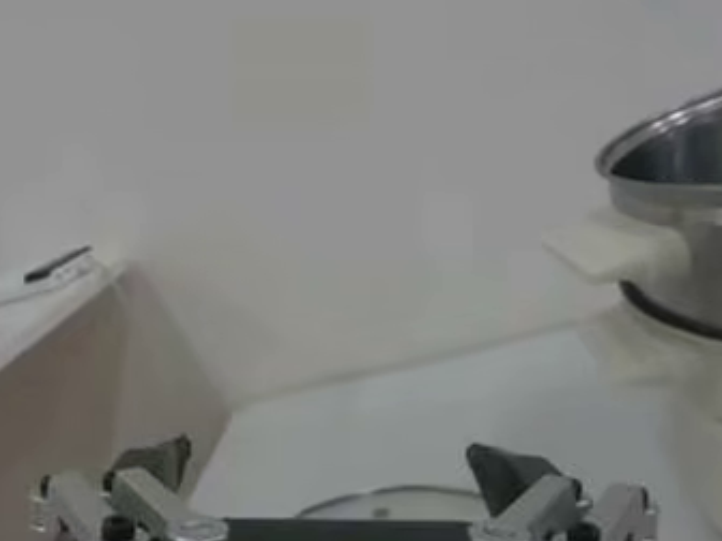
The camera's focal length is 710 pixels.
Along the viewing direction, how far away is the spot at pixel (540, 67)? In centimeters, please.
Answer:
68.1 cm.
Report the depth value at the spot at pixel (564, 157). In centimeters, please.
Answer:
70.1 cm.
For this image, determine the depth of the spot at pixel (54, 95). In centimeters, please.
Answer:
73.8 cm.
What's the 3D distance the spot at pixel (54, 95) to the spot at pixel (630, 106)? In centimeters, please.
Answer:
58.4 cm.
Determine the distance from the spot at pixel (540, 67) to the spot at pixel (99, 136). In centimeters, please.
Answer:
45.6 cm.
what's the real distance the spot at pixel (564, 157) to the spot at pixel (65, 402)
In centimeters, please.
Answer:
63.5 cm.
